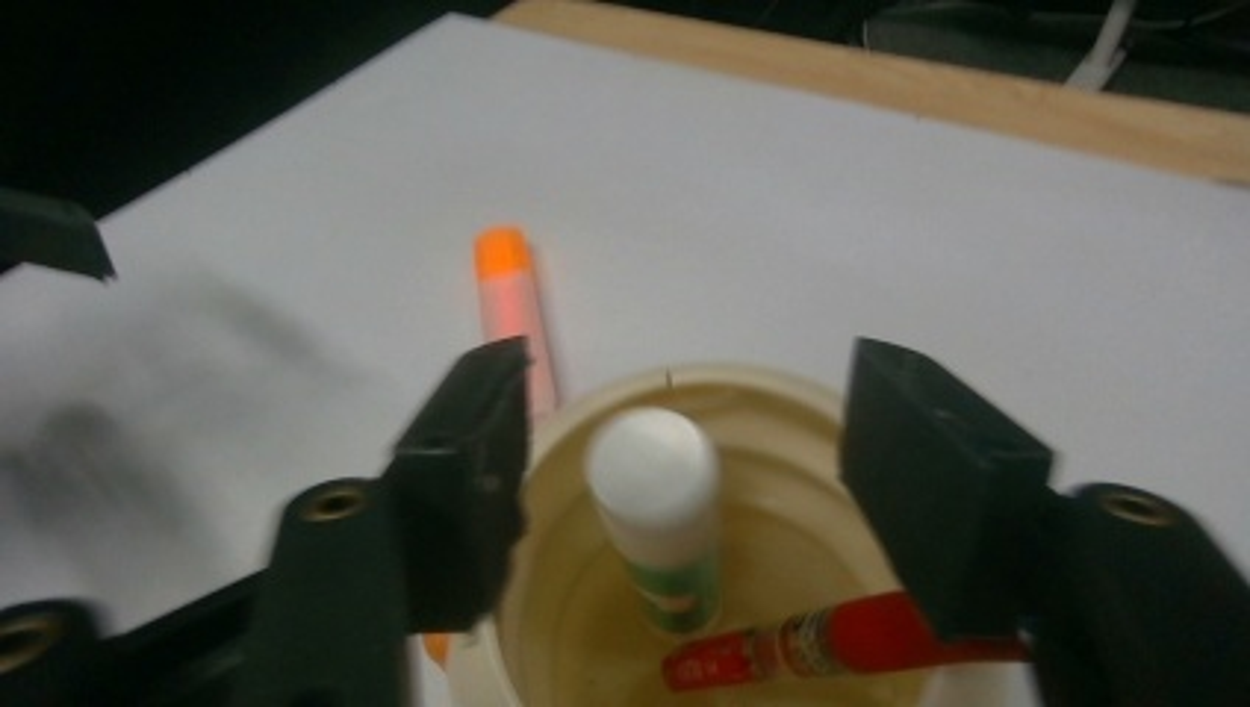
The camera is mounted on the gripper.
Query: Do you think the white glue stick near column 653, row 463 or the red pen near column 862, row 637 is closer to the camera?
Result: The red pen is closer to the camera.
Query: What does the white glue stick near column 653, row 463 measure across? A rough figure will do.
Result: Just about 23mm.
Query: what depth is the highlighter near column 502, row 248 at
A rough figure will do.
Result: It's roughly 307mm from the lens.
